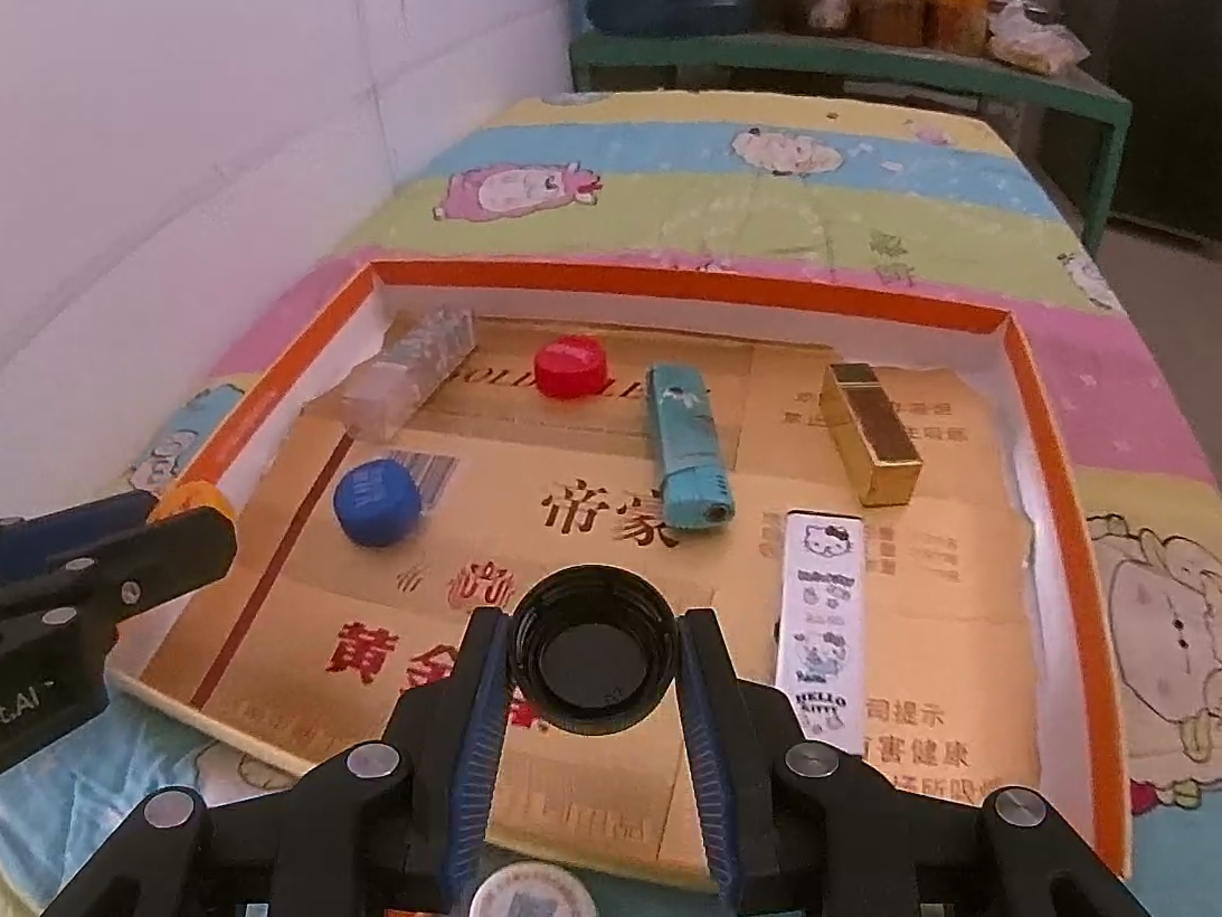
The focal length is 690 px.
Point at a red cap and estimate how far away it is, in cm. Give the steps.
Pixel: (570, 367)
Edges: (535, 371), (606, 362)
Span in pixels = √((606 - 535)² + (371 - 362)²) = 72 px
Real span ≈ 2.9 cm
Distance from the camera = focal length × real span / span in pixels = 690 × 2.9 / 72 = 27.8 cm
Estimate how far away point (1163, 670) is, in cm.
16.3
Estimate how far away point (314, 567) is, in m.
0.223
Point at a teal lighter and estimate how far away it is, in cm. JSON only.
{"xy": [695, 488], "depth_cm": 21.3}
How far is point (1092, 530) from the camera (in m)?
0.208
